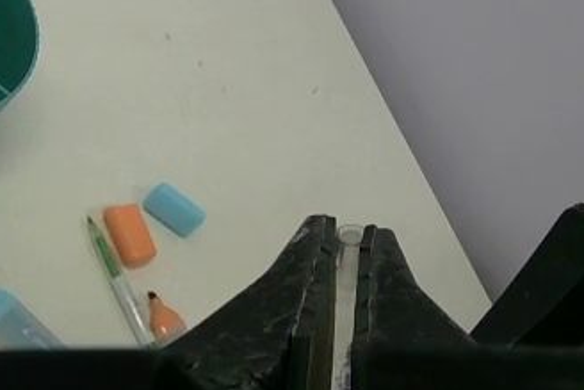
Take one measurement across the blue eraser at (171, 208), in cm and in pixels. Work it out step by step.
True size ≈ 4.2 cm
Opposite edges: (149, 192), (197, 227)
Size in the image = √((197 - 149)² + (227 - 192)²) = 59 px
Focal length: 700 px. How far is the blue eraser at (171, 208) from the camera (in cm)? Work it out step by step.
Distance from the camera = focal length × true size / size in the image = 700 × 4.2 / 59 = 49.8 cm
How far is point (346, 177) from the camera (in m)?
0.707
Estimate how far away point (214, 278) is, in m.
0.519
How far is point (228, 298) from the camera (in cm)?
52.2
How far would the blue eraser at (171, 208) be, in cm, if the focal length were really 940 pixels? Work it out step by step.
Distance from the camera = focal length × true size / size in the image = 940 × 4.2 / 59 = 66.9 cm
